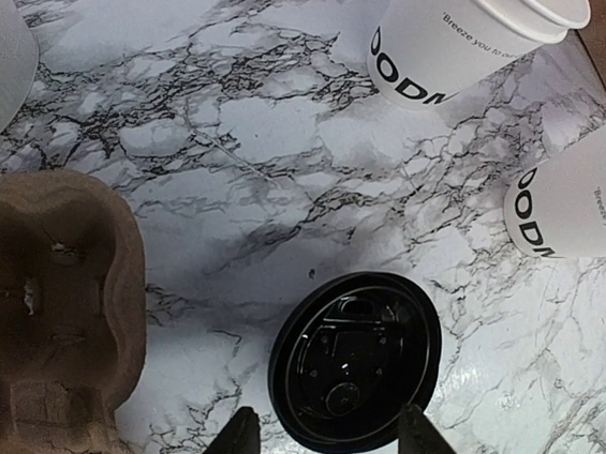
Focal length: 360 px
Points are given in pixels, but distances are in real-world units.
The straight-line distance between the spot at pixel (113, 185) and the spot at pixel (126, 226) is 57 mm.
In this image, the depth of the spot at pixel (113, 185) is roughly 177 mm.
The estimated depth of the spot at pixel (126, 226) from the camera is 135 mm.
